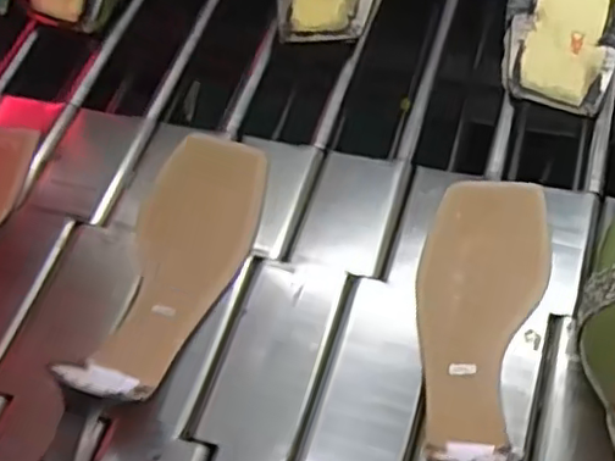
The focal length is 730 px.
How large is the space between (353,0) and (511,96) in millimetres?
137

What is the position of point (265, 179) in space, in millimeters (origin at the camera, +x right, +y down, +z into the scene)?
(-28, -34, 516)

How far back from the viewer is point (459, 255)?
0.461 metres

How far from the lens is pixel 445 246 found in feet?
1.531

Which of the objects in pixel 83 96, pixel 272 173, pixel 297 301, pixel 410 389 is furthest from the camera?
pixel 83 96

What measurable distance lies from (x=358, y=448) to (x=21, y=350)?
0.216 m

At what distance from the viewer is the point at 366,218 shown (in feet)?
1.605

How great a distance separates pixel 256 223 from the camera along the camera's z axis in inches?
19.51

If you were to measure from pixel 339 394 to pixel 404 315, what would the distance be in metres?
0.065

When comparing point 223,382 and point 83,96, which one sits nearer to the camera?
point 223,382

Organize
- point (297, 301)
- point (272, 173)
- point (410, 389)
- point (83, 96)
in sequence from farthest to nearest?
point (83, 96)
point (272, 173)
point (297, 301)
point (410, 389)

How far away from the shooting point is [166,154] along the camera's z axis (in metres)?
0.538

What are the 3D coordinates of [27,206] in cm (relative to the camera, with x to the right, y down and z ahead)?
(-19.3, -1.5, 53.2)

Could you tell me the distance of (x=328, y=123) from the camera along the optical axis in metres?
0.541

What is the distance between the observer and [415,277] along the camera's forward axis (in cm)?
45.9

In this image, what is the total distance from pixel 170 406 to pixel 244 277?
3.71 inches

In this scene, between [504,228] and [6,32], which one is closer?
[504,228]

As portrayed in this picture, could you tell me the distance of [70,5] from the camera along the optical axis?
1.975ft

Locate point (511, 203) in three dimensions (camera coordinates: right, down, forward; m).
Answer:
(0.135, -0.018, 0.477)

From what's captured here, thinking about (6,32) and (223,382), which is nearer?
(223,382)

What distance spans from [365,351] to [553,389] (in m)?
0.112

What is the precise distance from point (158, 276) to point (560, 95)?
305mm

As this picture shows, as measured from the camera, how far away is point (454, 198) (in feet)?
1.592
